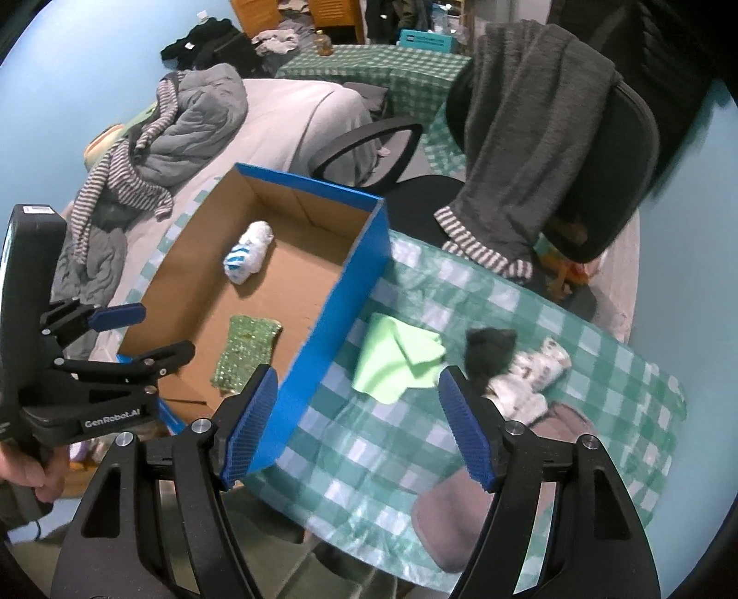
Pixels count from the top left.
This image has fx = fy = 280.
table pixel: <461, 295>
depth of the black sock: 26.8 cm
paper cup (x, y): Paper cup not found
